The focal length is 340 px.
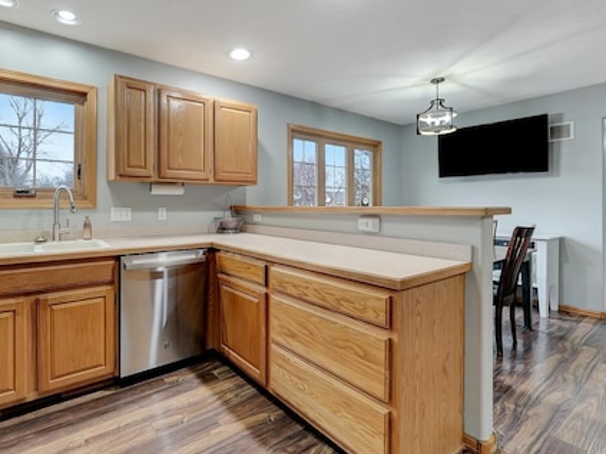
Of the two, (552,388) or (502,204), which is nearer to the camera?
(552,388)

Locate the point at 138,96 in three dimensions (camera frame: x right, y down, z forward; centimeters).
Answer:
(-126, -99, 235)

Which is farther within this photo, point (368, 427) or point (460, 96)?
point (460, 96)

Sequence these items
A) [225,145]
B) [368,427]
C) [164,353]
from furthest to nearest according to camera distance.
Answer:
[225,145], [164,353], [368,427]

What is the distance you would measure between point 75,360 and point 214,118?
2.06 metres

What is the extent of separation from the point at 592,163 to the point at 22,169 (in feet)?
17.8

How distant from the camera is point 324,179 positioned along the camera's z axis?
182 inches

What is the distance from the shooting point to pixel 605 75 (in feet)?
12.6

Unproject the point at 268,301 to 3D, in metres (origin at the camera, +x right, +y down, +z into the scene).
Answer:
(-0.23, 0.43, 2.05)

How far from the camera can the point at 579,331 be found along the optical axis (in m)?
3.76

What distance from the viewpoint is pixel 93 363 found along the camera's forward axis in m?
1.96

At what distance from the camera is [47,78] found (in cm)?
216

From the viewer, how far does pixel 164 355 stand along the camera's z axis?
7.48ft

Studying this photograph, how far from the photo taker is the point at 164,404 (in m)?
1.99

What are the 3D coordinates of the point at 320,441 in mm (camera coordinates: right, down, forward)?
(55, 1081, 1862)

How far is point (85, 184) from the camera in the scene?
2395 millimetres

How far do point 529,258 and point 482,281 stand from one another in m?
2.34

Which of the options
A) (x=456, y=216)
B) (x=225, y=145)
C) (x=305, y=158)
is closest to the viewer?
(x=456, y=216)

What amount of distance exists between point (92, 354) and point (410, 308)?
182cm

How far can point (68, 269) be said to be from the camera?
1.80 m

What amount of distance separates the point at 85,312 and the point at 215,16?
209 centimetres

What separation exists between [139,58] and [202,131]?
0.84 m

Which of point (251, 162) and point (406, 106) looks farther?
point (406, 106)
